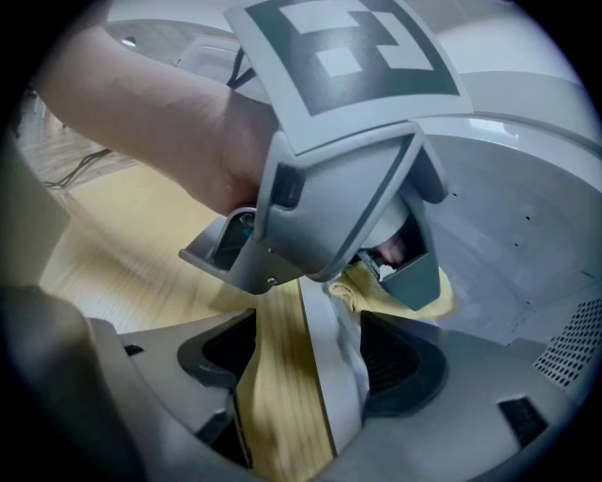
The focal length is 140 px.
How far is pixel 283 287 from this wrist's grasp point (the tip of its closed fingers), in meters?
0.070

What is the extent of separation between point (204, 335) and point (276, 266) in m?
0.059

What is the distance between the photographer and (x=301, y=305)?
0.168 meters

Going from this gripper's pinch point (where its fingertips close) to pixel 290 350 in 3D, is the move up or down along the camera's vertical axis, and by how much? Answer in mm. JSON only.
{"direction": "down", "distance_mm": 49}

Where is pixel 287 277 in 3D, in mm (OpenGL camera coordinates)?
(-11, -26, -98)

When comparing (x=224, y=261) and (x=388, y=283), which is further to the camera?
(x=224, y=261)

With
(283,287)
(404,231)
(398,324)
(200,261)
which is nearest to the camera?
(398,324)

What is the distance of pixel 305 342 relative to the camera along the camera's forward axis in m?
0.128

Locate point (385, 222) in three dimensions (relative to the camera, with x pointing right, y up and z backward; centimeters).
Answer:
(4.2, 0.9, -6.6)

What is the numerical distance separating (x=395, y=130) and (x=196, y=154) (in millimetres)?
91

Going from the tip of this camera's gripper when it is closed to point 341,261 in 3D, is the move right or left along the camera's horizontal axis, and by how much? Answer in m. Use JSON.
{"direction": "right", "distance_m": 0.021}

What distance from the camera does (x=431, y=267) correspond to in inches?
2.67

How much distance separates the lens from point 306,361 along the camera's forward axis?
0.363ft

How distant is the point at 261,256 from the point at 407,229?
8.7 cm

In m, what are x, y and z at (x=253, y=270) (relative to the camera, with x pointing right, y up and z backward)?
(-0.034, -0.021, -0.094)

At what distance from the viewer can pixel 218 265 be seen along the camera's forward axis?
3.76 inches

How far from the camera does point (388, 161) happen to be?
0.118ft

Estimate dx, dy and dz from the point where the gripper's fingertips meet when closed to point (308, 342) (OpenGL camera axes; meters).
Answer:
(0.013, -0.054, -0.024)

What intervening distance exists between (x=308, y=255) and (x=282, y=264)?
4.2 cm

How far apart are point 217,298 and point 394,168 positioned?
14.9 centimetres

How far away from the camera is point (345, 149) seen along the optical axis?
35mm

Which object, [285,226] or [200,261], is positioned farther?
[200,261]

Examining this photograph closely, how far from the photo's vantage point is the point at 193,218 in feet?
0.530

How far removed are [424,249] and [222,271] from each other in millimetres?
129

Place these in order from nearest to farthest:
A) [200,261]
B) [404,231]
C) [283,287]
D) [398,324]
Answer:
[398,324]
[404,231]
[200,261]
[283,287]

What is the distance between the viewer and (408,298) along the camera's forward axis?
3.55 inches

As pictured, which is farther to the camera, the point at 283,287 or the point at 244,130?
the point at 283,287
